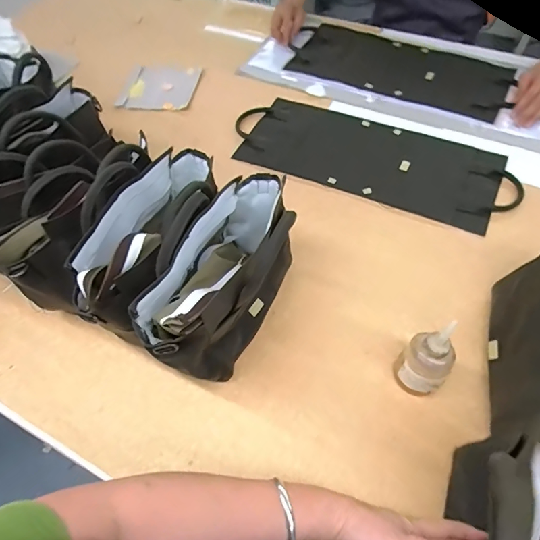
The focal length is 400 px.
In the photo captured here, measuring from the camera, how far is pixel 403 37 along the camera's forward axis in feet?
3.538

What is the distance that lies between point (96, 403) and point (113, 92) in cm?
78.9

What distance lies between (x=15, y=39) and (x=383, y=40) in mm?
915

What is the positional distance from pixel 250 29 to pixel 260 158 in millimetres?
558

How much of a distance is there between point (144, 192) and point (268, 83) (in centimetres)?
57.9

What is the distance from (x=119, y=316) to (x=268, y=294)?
24.2 cm

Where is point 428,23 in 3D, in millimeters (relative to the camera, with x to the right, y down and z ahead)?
(426, -662, 1085)

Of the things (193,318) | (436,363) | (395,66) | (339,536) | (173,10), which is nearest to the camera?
(339,536)

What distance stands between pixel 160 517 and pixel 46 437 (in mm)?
338

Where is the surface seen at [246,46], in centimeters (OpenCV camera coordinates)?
(-6.3, -60.3, 108.9)

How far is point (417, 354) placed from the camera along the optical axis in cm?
51.9

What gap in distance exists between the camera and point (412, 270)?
0.671m

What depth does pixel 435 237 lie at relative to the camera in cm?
71.7

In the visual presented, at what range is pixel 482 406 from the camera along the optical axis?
55.6 centimetres

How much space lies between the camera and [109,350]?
64.0cm

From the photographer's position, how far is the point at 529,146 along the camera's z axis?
2.755 feet

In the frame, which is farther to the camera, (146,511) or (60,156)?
(60,156)

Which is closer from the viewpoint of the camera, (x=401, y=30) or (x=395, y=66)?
(x=395, y=66)

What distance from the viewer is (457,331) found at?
2.005 ft

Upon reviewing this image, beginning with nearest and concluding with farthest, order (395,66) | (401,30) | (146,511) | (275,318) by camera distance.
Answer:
1. (146,511)
2. (275,318)
3. (395,66)
4. (401,30)

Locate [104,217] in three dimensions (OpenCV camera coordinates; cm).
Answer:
(-21.8, -6.9, 53.1)

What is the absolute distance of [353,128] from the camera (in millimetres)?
885

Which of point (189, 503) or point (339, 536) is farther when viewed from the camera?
point (339, 536)
